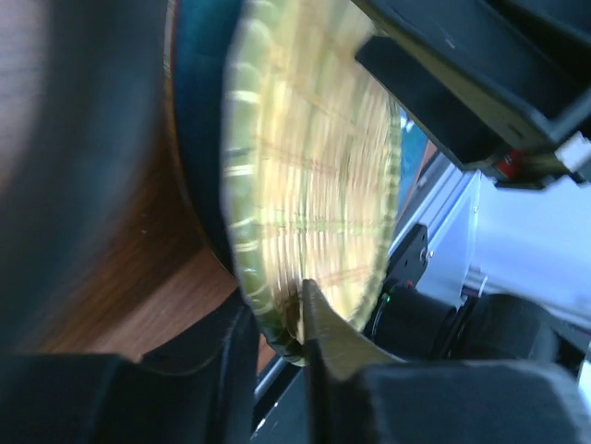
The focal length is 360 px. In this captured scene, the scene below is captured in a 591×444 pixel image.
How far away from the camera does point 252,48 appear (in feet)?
0.352

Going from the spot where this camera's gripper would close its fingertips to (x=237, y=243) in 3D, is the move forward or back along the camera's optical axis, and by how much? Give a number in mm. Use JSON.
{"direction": "back", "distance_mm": 38}

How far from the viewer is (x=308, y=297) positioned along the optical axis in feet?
0.383

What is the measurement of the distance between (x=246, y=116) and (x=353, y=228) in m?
0.118

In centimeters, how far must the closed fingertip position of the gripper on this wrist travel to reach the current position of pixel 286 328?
2.3

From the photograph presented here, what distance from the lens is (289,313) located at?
137mm

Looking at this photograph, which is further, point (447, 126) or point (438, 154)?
point (438, 154)

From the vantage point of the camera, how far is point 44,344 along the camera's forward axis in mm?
124

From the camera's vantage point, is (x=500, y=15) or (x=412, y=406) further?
(x=500, y=15)

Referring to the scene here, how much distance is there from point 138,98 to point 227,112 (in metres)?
0.043

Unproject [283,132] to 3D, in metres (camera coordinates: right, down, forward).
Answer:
(-0.008, -0.038, 0.150)

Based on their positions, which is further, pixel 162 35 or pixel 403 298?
pixel 403 298

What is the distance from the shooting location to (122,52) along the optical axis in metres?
0.118

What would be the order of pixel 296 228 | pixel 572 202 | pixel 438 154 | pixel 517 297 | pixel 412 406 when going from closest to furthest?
pixel 412 406 < pixel 296 228 < pixel 517 297 < pixel 438 154 < pixel 572 202

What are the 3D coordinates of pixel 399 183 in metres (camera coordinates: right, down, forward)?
(0.066, -0.028, 0.244)

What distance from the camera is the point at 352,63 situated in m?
0.181

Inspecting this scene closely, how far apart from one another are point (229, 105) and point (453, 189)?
15.78 inches

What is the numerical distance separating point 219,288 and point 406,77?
14.0 cm

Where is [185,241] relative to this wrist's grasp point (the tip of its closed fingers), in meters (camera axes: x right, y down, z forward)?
(-0.043, -0.017, 0.011)

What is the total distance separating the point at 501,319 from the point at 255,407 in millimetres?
189

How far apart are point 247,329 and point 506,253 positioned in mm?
584

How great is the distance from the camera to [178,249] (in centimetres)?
15.7

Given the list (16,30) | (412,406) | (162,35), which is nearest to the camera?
(412,406)

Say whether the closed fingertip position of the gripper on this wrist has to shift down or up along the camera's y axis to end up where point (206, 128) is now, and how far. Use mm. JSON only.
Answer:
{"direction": "up", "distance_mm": 56}

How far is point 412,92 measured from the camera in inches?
6.95

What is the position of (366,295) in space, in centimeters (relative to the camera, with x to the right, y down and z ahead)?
(3.9, 4.2, 21.6)

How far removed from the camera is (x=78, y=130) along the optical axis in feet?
0.376
